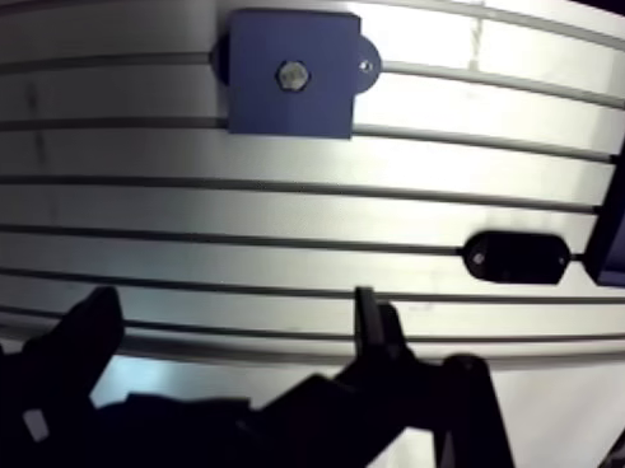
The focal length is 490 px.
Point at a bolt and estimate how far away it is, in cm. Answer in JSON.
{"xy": [293, 73], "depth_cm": 26.8}
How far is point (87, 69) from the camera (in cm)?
32.6
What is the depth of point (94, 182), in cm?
37.7
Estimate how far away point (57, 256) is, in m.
0.41
